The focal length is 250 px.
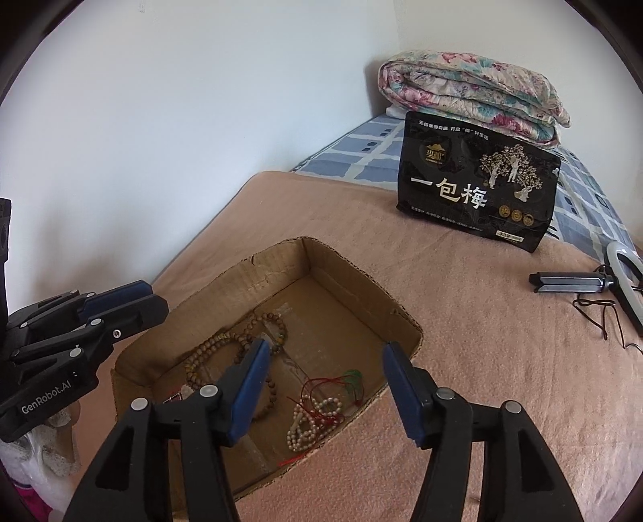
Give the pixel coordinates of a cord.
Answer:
[605,303]

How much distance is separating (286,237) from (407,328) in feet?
0.754

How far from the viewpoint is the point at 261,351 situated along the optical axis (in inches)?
4.04

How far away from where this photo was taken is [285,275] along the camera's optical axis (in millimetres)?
276

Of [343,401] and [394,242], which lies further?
[394,242]

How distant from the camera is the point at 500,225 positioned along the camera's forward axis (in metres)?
0.274

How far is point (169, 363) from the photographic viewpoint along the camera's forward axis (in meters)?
0.226

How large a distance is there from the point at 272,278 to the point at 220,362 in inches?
4.23

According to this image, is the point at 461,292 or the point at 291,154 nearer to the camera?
the point at 461,292

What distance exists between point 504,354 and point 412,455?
0.137m

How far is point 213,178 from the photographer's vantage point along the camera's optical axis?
39.4 cm

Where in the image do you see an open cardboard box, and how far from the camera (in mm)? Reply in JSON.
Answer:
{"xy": [354, 277], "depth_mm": 221}

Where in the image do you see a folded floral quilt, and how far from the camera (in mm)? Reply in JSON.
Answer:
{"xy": [469, 91], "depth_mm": 559}

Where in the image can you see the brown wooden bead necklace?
[225, 345]

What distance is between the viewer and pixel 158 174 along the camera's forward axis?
0.976ft

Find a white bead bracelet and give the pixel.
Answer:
[313, 415]

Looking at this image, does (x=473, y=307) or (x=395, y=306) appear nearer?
(x=395, y=306)

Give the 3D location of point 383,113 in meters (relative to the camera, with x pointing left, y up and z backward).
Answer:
(-0.272, 0.748, -0.909)

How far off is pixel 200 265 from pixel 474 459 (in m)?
0.415

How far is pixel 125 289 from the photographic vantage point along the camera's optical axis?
127mm

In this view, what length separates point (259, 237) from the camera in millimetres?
364

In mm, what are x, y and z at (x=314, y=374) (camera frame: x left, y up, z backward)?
(8, -87, -215)

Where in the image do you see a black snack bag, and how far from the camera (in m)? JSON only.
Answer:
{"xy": [478, 193], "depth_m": 0.273}
